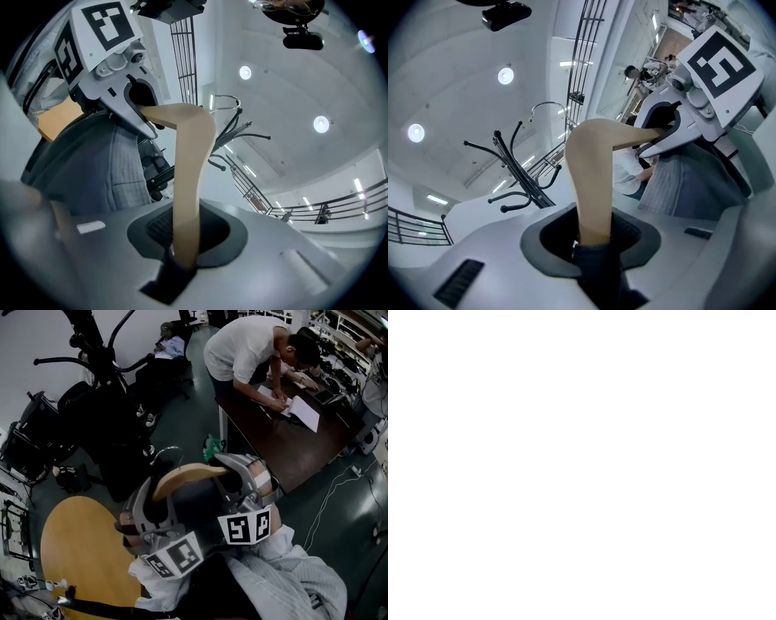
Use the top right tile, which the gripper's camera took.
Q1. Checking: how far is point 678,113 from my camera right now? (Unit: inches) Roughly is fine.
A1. About 4 in from the camera.

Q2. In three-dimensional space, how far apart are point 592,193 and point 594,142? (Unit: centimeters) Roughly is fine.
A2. About 5 cm apart.

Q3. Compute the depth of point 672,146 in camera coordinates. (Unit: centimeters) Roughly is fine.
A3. Roughly 11 cm.

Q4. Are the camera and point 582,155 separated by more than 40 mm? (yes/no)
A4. Yes.

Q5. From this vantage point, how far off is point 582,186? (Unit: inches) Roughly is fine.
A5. It's about 3 in away.

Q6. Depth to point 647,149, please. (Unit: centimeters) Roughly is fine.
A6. 14 cm.

